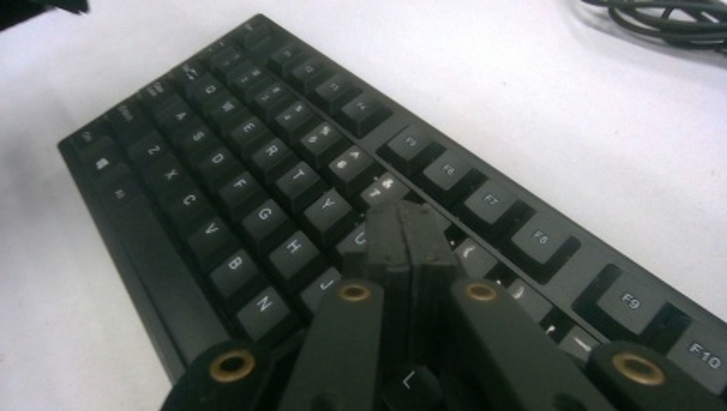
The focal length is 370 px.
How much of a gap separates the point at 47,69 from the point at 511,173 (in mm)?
289

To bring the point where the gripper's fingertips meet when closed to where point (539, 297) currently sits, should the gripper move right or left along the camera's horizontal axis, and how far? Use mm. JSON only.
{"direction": "right", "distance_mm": 41}

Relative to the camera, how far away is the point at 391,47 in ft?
0.67

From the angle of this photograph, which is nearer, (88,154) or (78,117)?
(88,154)

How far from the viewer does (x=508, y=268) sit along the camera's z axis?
0.366 ft

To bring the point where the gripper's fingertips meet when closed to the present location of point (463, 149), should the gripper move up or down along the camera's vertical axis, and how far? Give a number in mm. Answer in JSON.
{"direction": "up", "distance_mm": 29}

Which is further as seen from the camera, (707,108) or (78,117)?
(78,117)

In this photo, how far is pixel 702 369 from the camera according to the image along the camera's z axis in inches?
3.53

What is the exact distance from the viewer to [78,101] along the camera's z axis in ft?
0.71

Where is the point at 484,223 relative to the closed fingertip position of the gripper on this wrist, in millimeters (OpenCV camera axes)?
(30, -3, 5)

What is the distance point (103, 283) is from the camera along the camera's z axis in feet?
0.50

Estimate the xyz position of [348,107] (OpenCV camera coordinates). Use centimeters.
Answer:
(-0.5, -4.1, 15.2)

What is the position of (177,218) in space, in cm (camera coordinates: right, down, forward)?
(-6.9, 0.4, 13.9)

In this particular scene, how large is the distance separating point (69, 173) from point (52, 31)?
148mm

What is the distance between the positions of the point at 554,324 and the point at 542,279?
1.3 cm

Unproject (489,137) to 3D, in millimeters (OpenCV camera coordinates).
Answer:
(56, -30, 163)

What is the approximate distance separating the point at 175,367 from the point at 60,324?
0.222ft

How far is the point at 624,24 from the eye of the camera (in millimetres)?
181

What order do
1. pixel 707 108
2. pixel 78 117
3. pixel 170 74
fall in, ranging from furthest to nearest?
pixel 78 117 → pixel 170 74 → pixel 707 108

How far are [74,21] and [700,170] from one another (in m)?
0.38

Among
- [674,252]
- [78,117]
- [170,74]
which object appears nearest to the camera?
[674,252]

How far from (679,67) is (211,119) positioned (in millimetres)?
213

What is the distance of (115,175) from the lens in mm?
159

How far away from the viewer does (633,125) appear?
156mm

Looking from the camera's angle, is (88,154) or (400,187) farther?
(88,154)

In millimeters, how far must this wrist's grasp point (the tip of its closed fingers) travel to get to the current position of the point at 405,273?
37

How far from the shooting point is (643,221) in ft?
0.44
